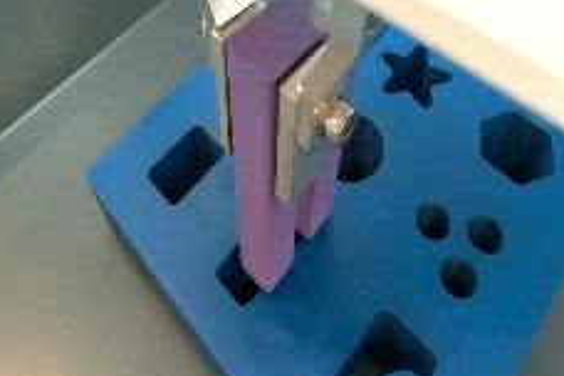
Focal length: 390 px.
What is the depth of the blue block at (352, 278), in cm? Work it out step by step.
Physical size ~ 21.8 cm
Edges: (219, 373), (559, 133)
Size in pixels = sqrt((559 - 219)**2 + (373 - 133)**2) = 416 px
Depth = focal length * physical size / size in pixels = 390 * 21.8 / 416 = 20.4 cm
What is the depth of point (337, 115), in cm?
10.9
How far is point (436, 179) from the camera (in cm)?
21.7
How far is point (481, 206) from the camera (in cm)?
20.8
